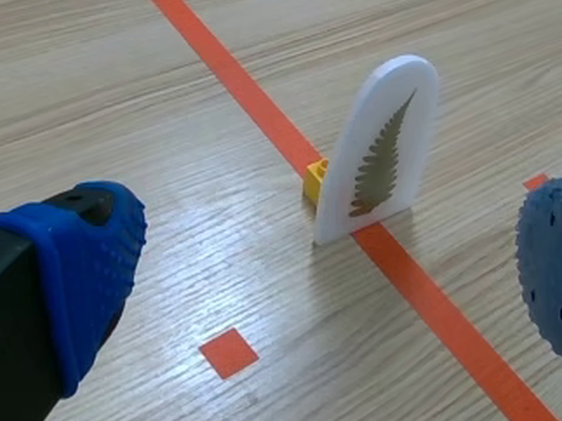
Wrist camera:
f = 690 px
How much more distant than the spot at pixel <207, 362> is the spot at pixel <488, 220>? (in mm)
75
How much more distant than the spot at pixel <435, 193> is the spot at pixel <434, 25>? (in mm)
112
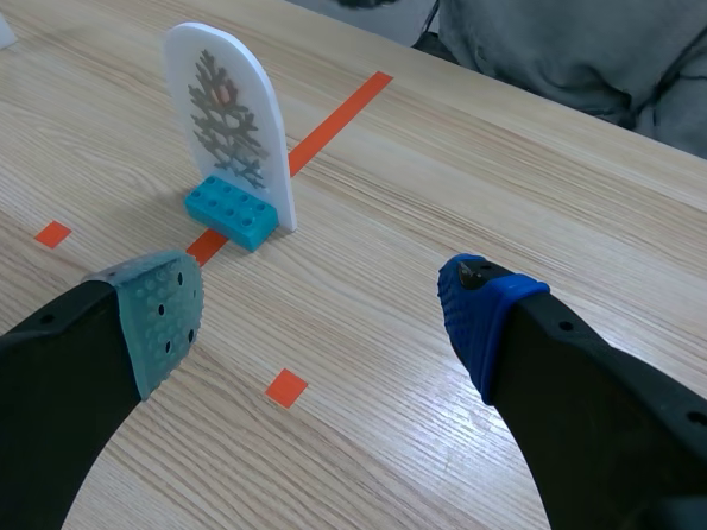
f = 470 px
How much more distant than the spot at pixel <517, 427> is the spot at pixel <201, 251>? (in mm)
246
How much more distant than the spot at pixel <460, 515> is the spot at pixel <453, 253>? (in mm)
103
